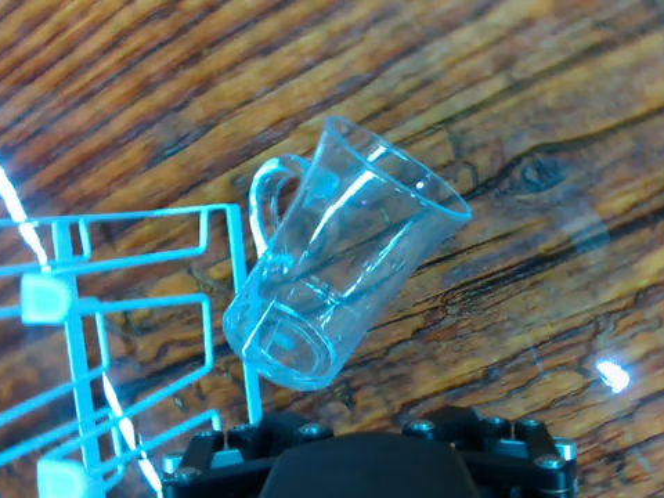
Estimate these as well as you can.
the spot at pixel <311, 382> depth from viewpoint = 33 centimeters
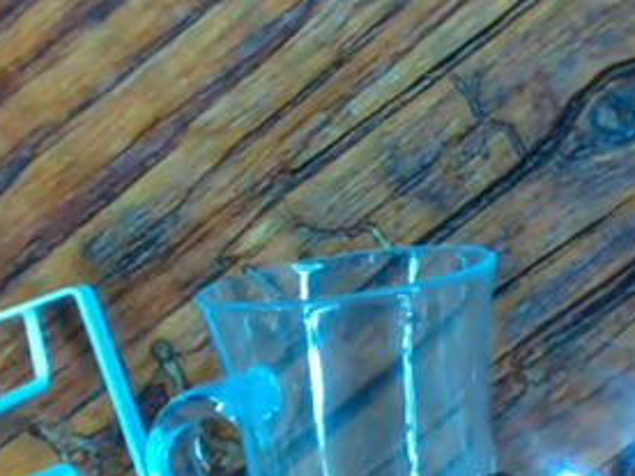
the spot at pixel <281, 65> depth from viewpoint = 36 centimeters
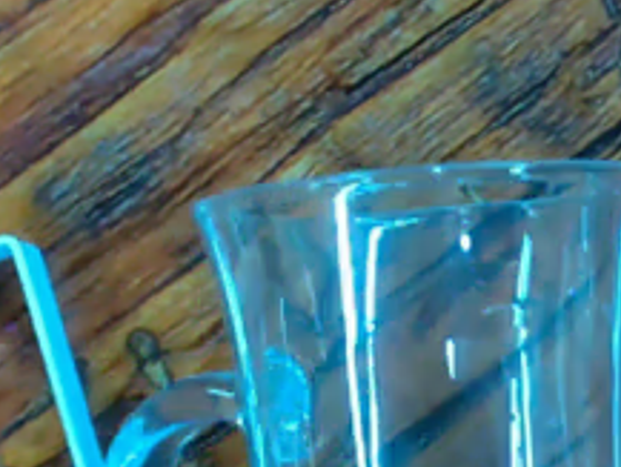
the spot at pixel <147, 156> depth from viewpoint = 31 centimeters
